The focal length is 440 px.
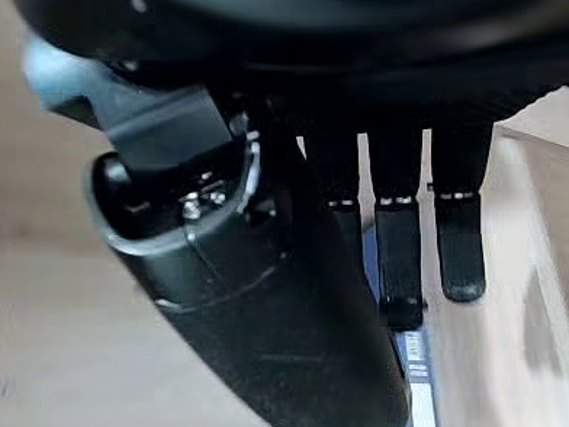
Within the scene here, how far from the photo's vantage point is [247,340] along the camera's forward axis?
6.5cm

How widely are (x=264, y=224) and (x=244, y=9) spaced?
0.02 metres

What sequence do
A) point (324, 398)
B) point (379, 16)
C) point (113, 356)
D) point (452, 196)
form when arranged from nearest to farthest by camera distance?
1. point (379, 16)
2. point (324, 398)
3. point (452, 196)
4. point (113, 356)

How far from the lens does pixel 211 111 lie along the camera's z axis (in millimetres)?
56

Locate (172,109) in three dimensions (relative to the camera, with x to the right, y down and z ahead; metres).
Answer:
(-0.013, -0.012, 0.057)

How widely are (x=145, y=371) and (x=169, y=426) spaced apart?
0.06m

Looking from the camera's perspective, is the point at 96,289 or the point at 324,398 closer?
the point at 324,398

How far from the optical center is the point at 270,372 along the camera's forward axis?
2.72 inches

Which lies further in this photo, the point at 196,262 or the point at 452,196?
the point at 452,196

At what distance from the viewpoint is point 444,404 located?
0.903 feet

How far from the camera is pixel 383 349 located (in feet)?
0.25

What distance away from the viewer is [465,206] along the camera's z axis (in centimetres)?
14.5

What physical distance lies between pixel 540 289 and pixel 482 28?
22.6cm

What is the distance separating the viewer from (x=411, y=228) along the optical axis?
0.15m

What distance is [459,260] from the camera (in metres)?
0.15

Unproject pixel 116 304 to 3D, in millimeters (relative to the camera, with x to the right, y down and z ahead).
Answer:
(-165, 91, 453)

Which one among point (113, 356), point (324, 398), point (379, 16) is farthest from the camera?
point (113, 356)

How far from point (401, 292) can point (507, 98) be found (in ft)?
0.31

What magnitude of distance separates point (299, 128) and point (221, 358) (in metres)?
0.04

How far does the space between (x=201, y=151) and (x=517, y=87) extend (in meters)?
0.04

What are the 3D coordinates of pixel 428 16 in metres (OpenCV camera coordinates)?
(0.016, -0.021, 0.048)

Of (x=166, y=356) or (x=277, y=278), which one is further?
(x=166, y=356)

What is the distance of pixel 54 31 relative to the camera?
5.5 centimetres
